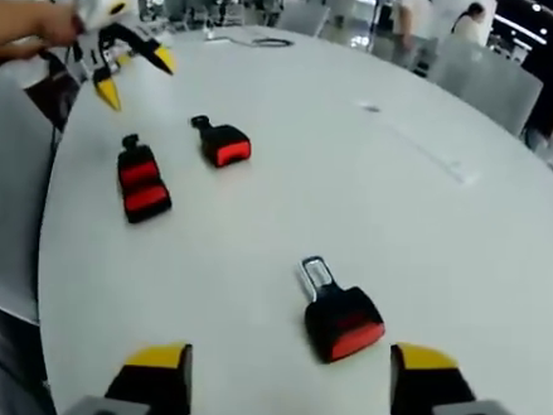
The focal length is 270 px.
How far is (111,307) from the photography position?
0.188 m

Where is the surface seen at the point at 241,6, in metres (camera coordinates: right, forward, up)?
(-0.755, 4.537, 4.354)

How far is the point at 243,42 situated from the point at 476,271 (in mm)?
1164

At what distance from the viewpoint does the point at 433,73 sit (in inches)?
33.03

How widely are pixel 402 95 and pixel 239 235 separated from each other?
0.650 metres

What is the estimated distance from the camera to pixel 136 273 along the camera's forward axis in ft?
0.705

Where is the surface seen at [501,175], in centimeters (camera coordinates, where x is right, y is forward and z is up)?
(47.3, 41.2, 7.9)

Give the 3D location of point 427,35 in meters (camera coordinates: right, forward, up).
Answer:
(1.445, 1.890, 1.707)

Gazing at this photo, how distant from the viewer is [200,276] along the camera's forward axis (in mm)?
219

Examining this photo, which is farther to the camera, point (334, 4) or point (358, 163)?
point (334, 4)

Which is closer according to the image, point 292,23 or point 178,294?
point 178,294

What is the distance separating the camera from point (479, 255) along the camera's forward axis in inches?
10.08

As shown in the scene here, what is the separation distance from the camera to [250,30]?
4.318 ft

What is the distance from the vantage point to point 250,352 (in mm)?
176

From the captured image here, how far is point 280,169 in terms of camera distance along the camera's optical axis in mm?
332

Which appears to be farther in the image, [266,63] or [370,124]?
[266,63]

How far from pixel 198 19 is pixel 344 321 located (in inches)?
238.96

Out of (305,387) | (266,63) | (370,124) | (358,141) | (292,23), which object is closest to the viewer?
(305,387)

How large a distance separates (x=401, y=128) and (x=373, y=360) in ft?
1.444

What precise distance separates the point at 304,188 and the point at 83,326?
0.273m

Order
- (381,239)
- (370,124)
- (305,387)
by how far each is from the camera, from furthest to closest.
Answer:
(370,124)
(381,239)
(305,387)

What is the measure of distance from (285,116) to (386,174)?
202 millimetres

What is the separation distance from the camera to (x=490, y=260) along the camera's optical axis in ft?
0.825
